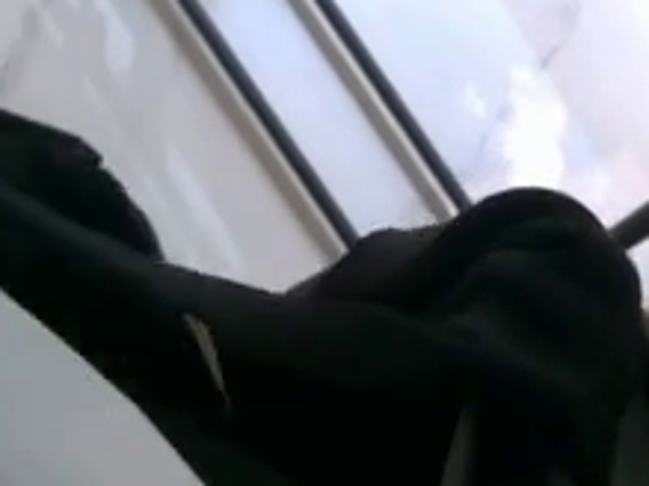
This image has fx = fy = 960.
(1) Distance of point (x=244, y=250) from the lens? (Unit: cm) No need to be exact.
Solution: 104 cm
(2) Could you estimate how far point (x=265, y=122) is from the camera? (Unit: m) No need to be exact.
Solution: 1.07 m
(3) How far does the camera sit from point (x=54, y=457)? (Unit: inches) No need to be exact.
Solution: 36 in
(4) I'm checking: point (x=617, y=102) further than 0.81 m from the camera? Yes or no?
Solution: Yes
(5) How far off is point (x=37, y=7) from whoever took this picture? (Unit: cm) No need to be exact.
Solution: 106 cm
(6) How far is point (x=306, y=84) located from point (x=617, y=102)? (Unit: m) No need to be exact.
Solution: 0.42 m
